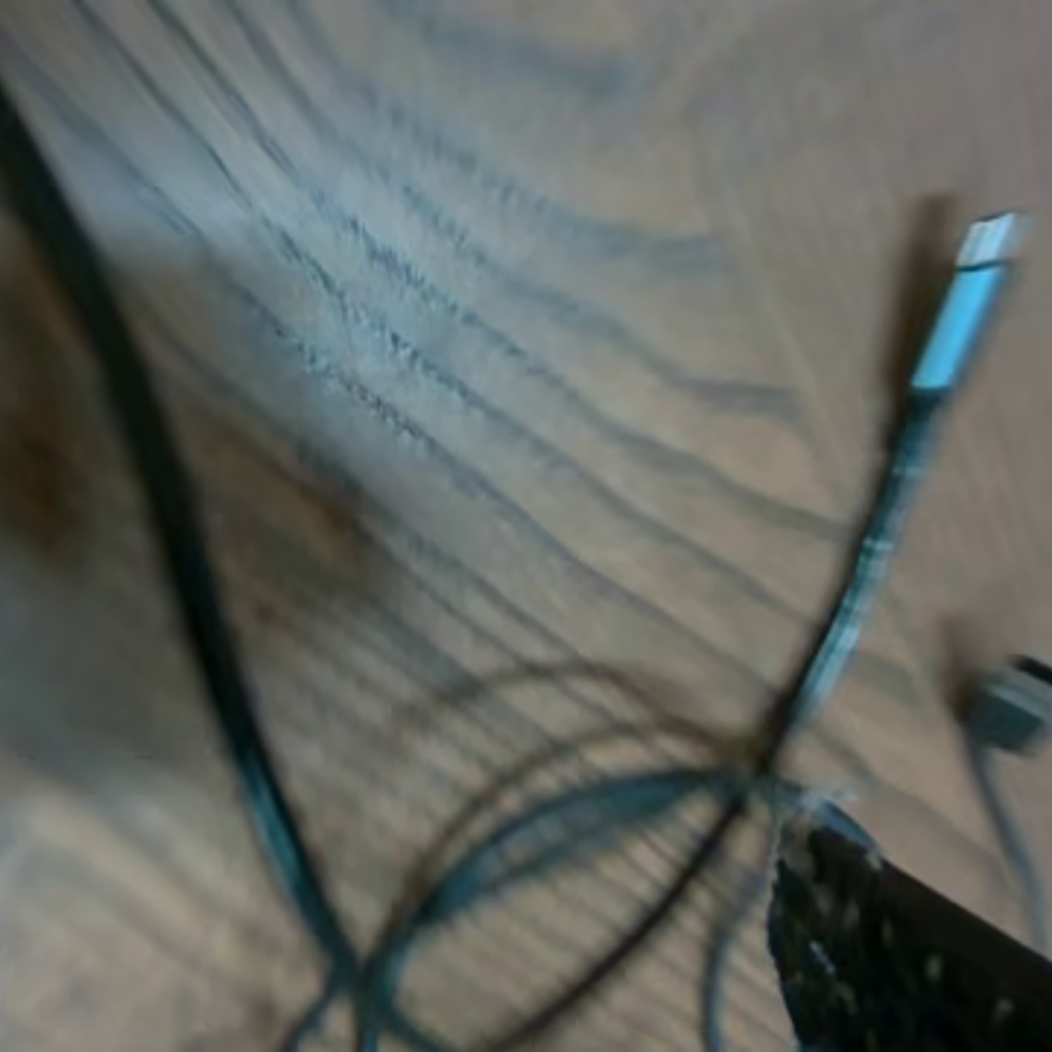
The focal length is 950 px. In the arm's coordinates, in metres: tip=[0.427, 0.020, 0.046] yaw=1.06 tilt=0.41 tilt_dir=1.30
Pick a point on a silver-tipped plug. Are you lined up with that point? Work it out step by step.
Silver-tipped plug: pixel (962, 279)
Spot straight below the gripper: (245, 633)
Offset right in the image ≈ 0.134 m
Offset up in the image ≈ 0.049 m
Image right, in the arm's axes = (cos(yaw), sin(yaw)) = (cos(1.06), sin(1.06)) = (0.489, 0.872)
Image up, in the arm's axes = (-sin(yaw), cos(yaw)) = (-0.872, 0.489)
Move = offset right × image right + offset up × image up = 0.134 × (0.489, 0.872) + 0.049 × (-0.872, 0.489) = (0.023, 0.141) m
New position = tip + move = (0.427, 0.020) + (0.023, 0.141) = (0.450, 0.161) m
Length of the move = √(0.023² + 0.141²) = 0.143 m
Lined up (within 0.02 m)? 0.143 ≥ 0.02, so no
